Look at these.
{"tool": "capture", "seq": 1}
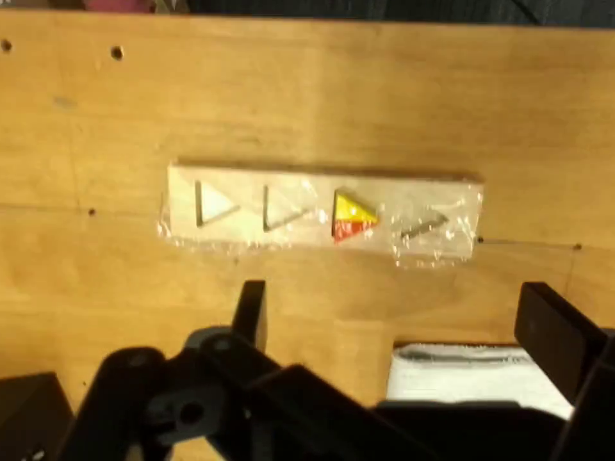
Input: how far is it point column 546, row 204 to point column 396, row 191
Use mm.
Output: 107 mm.
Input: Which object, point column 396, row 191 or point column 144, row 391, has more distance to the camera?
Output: Point column 396, row 191.
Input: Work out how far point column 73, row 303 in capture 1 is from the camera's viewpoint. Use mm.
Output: 390 mm.
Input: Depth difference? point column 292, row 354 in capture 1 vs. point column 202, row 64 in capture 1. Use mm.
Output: 71 mm.
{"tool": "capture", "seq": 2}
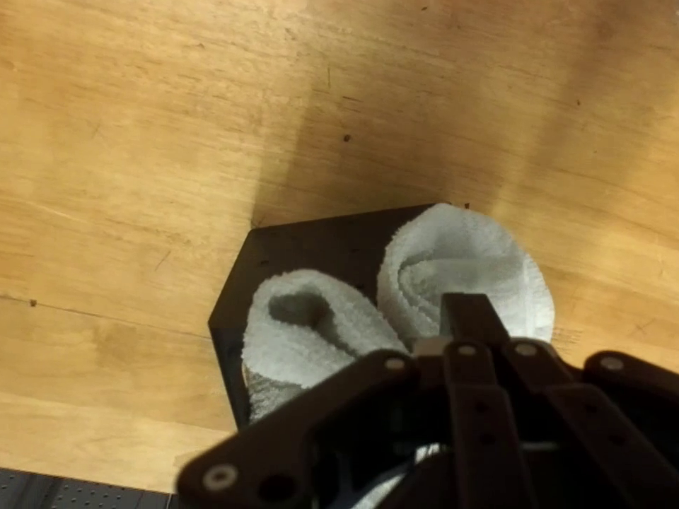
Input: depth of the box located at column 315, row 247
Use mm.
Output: 301 mm.
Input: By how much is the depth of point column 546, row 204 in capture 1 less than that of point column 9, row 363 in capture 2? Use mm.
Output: 53 mm.
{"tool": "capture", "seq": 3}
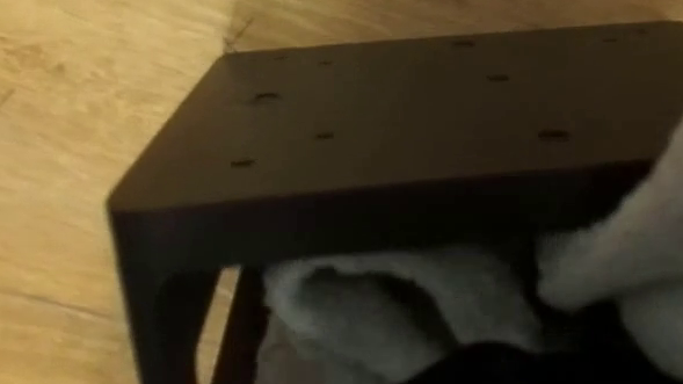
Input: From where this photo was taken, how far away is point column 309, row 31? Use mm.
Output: 247 mm.
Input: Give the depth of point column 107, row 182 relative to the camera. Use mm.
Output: 260 mm.
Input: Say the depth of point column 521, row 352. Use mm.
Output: 121 mm.
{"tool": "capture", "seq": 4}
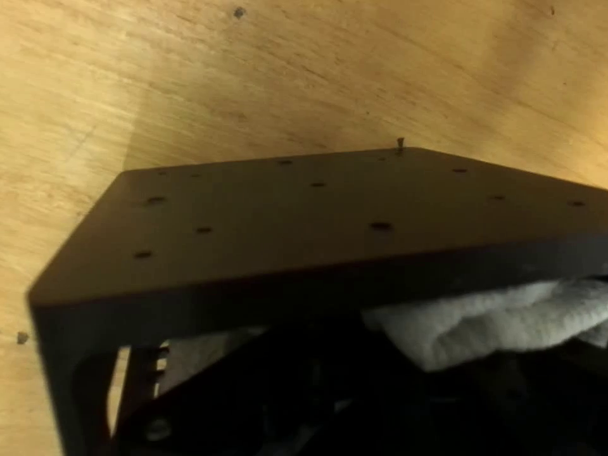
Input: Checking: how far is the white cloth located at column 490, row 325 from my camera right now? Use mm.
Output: 107 mm.
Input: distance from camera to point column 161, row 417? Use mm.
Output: 87 mm.
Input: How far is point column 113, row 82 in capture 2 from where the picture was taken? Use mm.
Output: 316 mm.
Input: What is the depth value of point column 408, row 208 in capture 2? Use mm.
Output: 344 mm.
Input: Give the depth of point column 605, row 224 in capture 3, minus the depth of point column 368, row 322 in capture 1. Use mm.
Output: -259 mm.
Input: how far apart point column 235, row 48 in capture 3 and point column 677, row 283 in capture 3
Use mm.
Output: 165 mm.
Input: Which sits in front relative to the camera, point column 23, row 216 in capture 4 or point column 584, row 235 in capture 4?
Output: Point column 584, row 235 in capture 4.
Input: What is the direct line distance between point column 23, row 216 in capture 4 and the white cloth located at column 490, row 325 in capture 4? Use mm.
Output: 183 mm.
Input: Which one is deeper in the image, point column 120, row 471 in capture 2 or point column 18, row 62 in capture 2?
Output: Point column 120, row 471 in capture 2.
